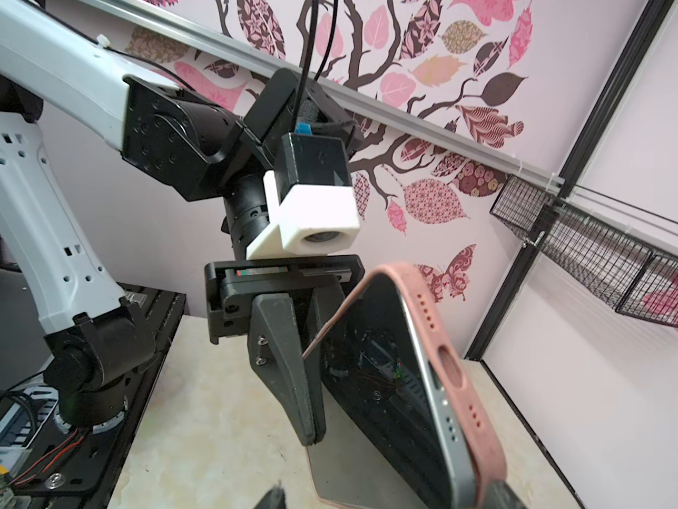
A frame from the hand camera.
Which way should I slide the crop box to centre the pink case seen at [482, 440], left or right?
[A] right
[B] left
[A]
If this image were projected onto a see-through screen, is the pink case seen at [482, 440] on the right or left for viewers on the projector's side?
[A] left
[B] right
[B]
